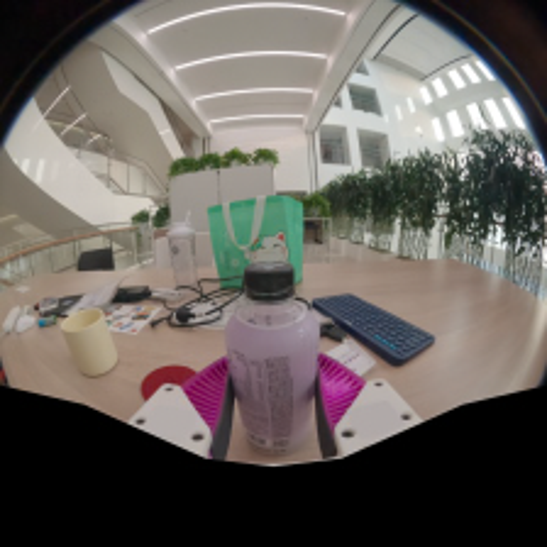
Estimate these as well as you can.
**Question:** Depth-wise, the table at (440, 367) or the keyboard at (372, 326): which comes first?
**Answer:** The table is closer to the camera.

